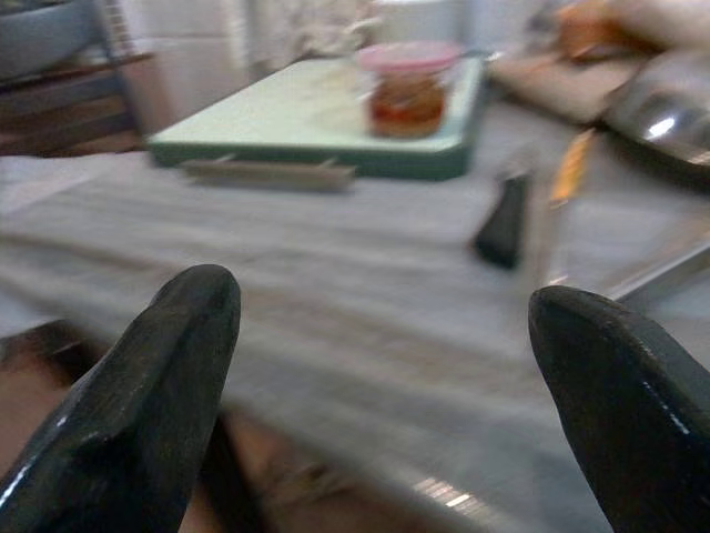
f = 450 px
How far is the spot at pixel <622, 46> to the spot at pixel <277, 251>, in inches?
approx. 13.9in
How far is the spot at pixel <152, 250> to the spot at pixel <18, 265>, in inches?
approx. 3.4in
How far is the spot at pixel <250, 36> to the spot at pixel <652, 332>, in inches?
approx. 37.8in
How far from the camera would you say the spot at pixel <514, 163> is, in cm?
approx. 34.0cm
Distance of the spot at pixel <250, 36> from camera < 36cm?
no
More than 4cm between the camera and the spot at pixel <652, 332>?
yes
